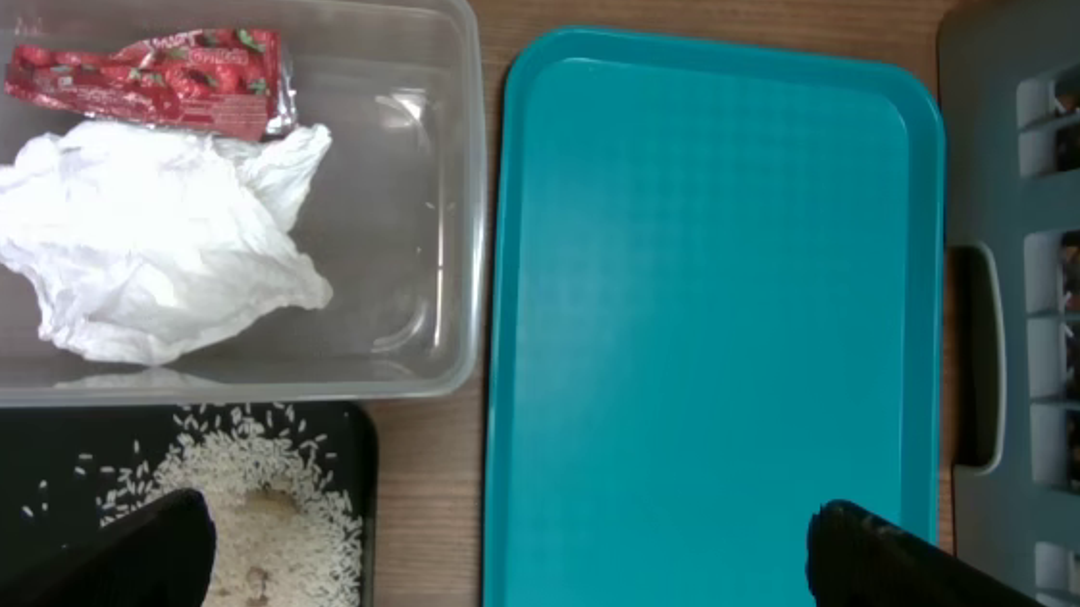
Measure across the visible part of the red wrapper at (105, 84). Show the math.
True span ≈ 13.2 cm
Endpoints: (4, 84), (285, 84)
Apparent span = 285 − 4 = 281 px
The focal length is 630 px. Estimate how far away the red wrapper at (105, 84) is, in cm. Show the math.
Distance = focal length × true span ÷ apparent span = 630 × 13.2 ÷ 281 = 29.6 cm
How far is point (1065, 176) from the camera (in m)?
0.364
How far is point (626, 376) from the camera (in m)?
0.397
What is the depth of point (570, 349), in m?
0.391
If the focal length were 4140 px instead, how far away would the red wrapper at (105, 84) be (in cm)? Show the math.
Distance = focal length × true span ÷ apparent span = 4140 × 13.2 ÷ 281 = 194.5 cm
